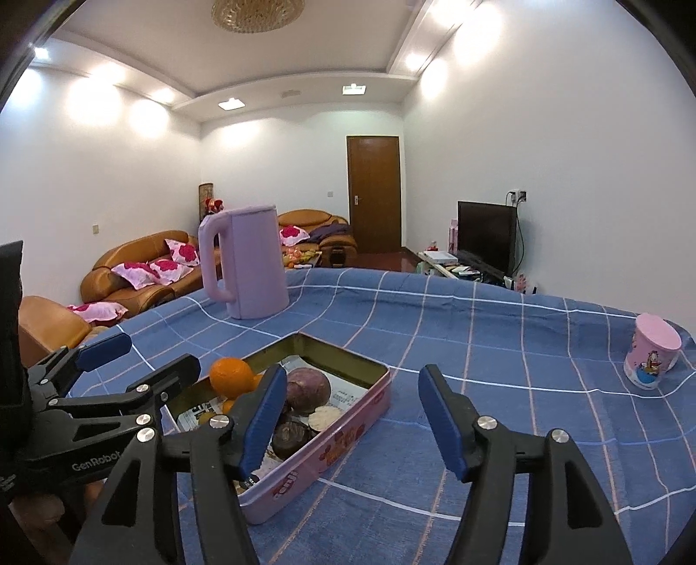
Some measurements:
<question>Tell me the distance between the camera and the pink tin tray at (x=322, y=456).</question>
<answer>~0.19m.</answer>
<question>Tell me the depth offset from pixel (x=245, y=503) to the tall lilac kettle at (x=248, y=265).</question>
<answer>~0.34m.</answer>
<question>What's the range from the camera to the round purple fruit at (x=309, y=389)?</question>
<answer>~0.24m.</answer>
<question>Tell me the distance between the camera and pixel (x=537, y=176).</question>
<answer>~1.17m.</answer>
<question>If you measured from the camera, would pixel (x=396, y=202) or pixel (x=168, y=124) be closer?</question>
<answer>Pixel (x=168, y=124).</answer>
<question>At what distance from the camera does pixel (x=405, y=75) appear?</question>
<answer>~2.65m.</answer>
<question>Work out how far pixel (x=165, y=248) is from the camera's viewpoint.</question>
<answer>~2.61m.</answer>
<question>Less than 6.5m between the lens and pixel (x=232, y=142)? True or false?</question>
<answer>True.</answer>
